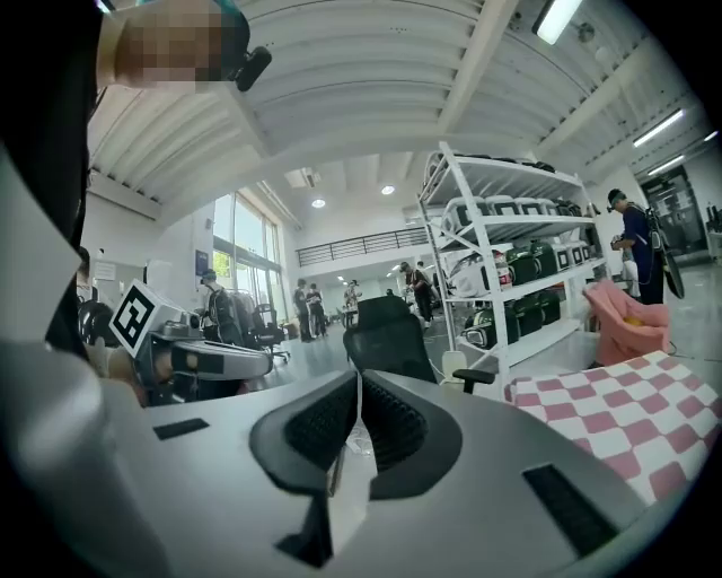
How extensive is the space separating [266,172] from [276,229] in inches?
184.06

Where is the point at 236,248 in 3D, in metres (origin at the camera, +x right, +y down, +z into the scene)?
(-3.196, -0.995, 3.770)

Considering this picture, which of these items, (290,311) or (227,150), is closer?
(227,150)

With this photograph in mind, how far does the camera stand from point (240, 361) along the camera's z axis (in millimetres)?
144

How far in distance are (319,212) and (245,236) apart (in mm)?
2631

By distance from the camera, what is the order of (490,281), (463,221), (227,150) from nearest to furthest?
(490,281)
(463,221)
(227,150)

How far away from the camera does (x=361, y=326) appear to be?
933mm

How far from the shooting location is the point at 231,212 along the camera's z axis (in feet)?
11.993

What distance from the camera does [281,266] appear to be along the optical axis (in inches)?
220.30

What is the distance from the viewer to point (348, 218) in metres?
5.766

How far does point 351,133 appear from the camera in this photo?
137.4 centimetres

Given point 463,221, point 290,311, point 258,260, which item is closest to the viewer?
point 463,221

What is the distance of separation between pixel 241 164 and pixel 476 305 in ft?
18.663

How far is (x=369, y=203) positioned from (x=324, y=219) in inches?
67.37

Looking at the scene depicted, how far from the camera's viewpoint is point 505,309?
3.056ft

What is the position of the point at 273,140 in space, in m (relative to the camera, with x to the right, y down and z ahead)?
(-0.898, -1.528, 1.321)

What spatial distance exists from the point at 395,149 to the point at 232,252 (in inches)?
164.49

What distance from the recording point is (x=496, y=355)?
2.583 ft

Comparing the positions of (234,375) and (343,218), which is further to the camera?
(343,218)

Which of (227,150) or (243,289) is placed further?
(243,289)

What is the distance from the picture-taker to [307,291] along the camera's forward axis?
4.762 m

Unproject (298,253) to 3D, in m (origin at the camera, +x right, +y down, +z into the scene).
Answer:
(-2.160, -1.190, 5.696)

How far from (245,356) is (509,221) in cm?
127.3
